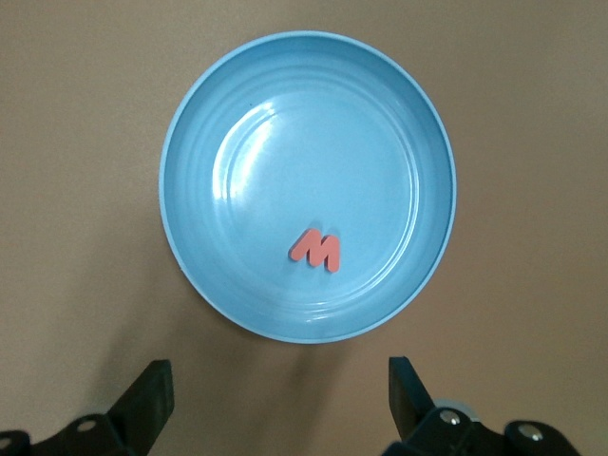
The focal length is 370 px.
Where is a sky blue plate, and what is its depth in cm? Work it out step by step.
Position in the image: (190, 190)
Endpoints: (307, 31), (307, 343)
Size in pixels = 343 - 31 = 312 px
True size ≈ 19.7 cm
Distance from the camera = focal length × true size / size in pixels = 370 × 19.7 / 312 = 23.4 cm
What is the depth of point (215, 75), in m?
0.22
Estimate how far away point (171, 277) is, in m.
0.24
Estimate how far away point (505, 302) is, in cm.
31.0
